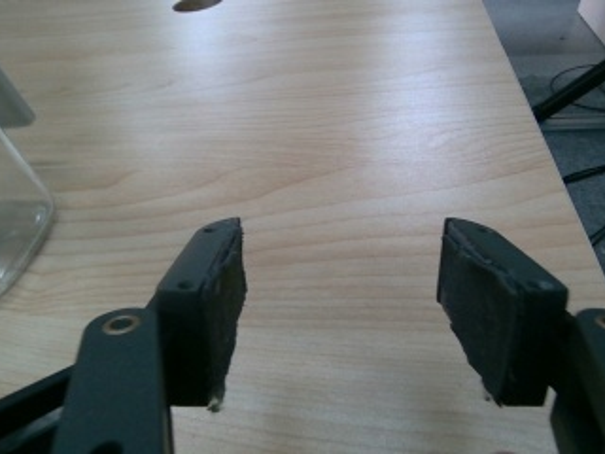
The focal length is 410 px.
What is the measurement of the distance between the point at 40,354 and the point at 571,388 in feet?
0.511

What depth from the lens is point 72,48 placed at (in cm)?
35.1

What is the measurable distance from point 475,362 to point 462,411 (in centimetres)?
3.9

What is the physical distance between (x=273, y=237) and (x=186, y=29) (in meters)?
0.264

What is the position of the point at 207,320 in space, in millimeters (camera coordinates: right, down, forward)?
(-16, 16, 70)

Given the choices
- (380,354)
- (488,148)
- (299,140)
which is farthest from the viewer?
(299,140)

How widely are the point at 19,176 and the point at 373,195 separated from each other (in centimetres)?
15.9

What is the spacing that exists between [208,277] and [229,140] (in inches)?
6.22

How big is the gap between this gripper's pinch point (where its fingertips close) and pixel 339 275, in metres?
0.039

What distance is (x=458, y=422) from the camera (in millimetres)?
110

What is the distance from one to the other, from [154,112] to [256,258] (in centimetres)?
14.4

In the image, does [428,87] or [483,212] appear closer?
[483,212]

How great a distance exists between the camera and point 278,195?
18.4 cm

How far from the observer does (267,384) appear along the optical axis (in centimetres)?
12.5

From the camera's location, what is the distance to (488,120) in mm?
204

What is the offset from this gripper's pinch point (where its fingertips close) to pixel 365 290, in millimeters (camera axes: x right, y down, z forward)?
(11, 16, 31)

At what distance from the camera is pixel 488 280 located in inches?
2.99

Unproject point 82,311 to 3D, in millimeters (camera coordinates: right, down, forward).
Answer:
(-82, 31, 153)

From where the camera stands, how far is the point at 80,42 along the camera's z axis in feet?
1.178

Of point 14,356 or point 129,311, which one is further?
point 14,356

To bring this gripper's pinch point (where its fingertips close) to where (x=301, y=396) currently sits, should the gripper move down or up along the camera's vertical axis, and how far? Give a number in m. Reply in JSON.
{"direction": "down", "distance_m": 0.043}

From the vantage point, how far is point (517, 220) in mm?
157

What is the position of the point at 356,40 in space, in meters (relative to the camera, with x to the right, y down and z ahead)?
(0.038, -0.131, 0.288)

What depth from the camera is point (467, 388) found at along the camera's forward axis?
0.116m

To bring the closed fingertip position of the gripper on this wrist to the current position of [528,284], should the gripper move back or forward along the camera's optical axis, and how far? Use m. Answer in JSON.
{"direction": "back", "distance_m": 0.044}

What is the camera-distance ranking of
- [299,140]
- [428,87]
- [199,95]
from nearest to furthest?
1. [299,140]
2. [428,87]
3. [199,95]

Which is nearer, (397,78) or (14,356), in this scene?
(14,356)
